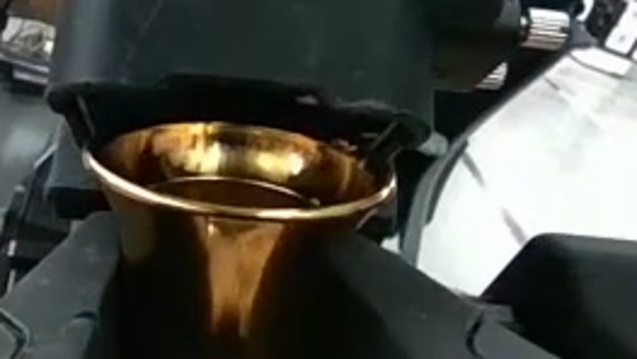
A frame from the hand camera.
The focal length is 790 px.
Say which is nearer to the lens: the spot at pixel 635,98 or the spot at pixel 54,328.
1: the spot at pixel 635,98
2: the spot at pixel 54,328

2

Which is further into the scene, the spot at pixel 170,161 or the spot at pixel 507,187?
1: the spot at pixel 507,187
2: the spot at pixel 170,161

1

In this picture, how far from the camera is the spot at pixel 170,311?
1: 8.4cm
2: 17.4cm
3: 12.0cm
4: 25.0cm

1

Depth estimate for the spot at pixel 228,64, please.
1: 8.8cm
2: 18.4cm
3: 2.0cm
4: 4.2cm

1

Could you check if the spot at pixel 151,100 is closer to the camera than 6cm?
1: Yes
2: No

2

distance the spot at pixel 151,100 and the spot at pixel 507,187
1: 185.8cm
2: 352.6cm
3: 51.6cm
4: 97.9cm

2

